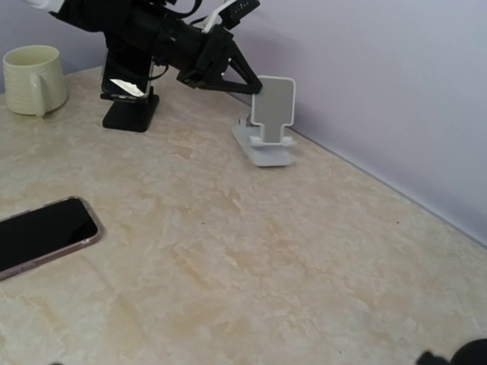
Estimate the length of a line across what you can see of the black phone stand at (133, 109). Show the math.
Physical size ≈ 7.7 cm
Endpoints: (108, 111), (155, 109)
Size in pixels = √((155 - 108)² + (111 - 109)²) = 47 px
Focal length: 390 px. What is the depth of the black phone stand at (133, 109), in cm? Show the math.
Depth = focal length × physical size / size in pixels = 390 × 7.7 / 47 = 63.9 cm
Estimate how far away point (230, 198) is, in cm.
49.6
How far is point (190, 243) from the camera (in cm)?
42.7
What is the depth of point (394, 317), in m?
0.39
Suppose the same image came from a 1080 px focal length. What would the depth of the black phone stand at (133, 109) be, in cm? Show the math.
Depth = focal length × physical size / size in pixels = 1080 × 7.7 / 47 = 176.9 cm
